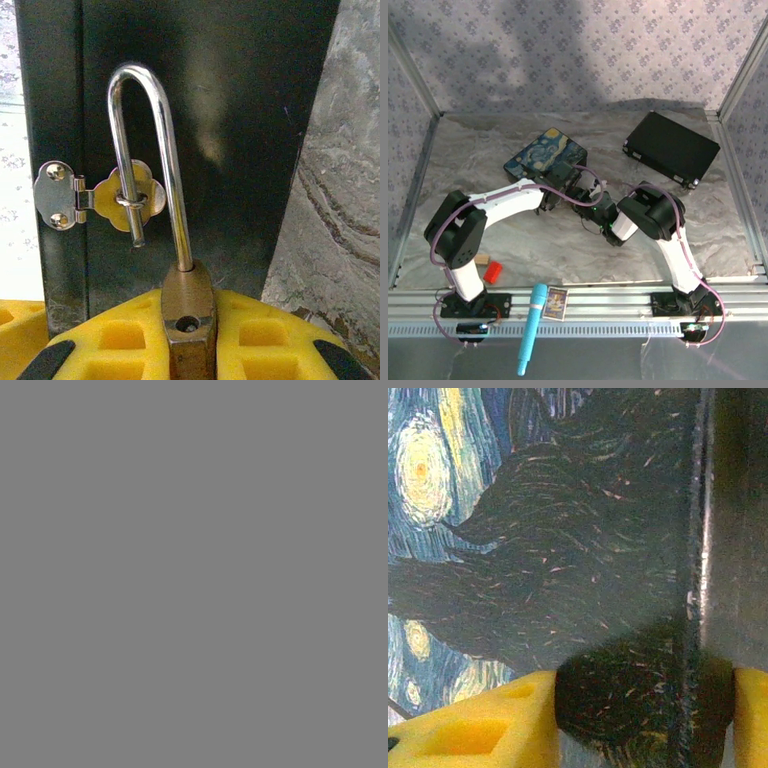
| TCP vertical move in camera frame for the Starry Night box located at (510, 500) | Up. |
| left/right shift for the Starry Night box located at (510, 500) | 0.031 meters to the left. |
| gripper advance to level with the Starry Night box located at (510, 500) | 0.019 meters. |
